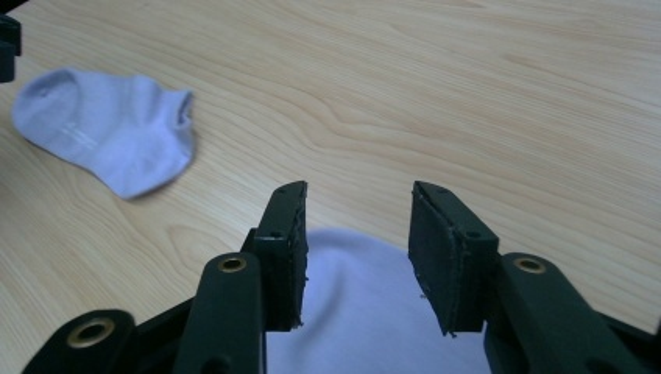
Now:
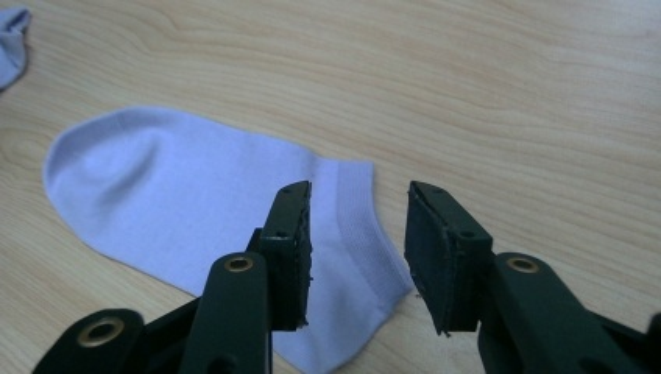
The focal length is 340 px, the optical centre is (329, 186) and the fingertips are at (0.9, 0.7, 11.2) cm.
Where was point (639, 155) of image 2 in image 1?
out of view
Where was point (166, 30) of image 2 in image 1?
[327, 121]
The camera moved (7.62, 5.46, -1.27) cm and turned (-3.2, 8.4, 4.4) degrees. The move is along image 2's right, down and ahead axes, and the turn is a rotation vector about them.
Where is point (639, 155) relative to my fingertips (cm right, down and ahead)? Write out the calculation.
Match in image 1: out of view, so can't triangulate
Estimated depth ~ 16.1 cm
Right of the camera = (x - centre x) * depth / focal length = (639 - 329) * 16.1 / 340 = 14.7 cm
Down from the camera = (y - centre y) * depth / focal length = (155 - 186) * 16.1 / 340 = -1.5 cm
Offset = (right, down, depth) - fingertips = (14.7, -1.5, 16.1) - (0.9, 0.7, 11.2) = (13.8, -2.2, 4.9) cm
Would the fingertips close on that exact spot? no
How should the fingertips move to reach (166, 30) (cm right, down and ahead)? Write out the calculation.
Match in image 1: (327, 121)
Lens distortion: small
With the camera's turn undone = (327, 121) rotated by (3.2, -8.4, -4.4) degrees = (271, 102)
Shift in x = 271 - 166 = 105 px
Pixels from centre = 271 - 329 = -58 px
Depth = (focal length * move right - pixels from centre * move ahead) / shift = (340 * 7.62 - (-58) * (-1.27)) / 105 = (2590.8 - 73.66) / 105 = 2517.14 / 105 = 24.0 cm
Right of the camera ~ -11.7 cm
Down from the camera ~ -11.2 cm
Offset = (right, down, depth) - fingertips = (-11.7, -11.2, 24.0) - (0.9, 0.7, 11.2) = (-12.6, -11.9, 12.8) cm
Would the fingertips close on that exact spot? no
